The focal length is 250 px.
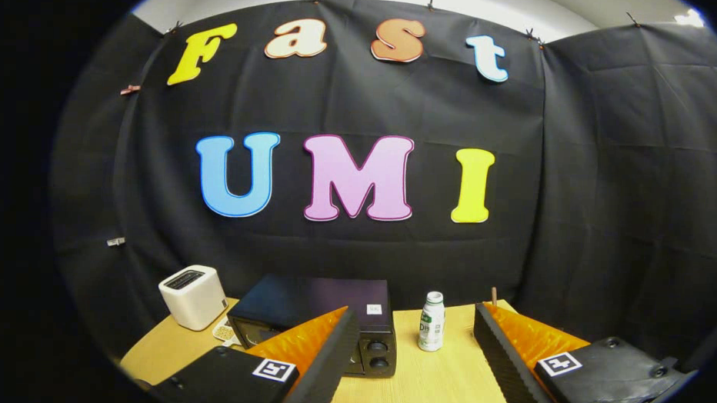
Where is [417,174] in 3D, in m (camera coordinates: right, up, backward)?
(0.212, 0.115, -0.897)

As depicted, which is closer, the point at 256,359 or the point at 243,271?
the point at 256,359

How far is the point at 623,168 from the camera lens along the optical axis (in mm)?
544

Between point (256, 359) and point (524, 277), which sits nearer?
point (256, 359)

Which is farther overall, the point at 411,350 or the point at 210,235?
the point at 210,235

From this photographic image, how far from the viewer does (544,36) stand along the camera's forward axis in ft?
2.905

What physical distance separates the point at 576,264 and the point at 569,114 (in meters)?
0.787

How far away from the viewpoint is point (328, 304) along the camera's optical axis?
0.464m

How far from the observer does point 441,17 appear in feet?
2.798

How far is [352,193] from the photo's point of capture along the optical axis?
88.5 cm

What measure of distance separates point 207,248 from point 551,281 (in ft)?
4.802

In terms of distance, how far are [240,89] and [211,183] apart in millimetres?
421

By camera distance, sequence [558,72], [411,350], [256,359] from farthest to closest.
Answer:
1. [558,72]
2. [411,350]
3. [256,359]

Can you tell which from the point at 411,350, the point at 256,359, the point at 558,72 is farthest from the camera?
the point at 558,72

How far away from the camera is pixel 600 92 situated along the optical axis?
0.597 metres

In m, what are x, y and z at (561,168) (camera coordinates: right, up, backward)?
(0.872, 0.172, -0.829)

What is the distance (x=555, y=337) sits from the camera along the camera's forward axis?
0.225 feet

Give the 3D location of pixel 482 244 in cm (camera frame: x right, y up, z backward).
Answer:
(50.6, -21.0, -93.7)

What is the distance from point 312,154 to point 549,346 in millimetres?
876

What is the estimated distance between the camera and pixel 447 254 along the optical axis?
0.927 metres

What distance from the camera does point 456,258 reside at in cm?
93.1

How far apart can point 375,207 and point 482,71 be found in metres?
0.839

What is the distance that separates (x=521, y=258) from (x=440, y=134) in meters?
0.752
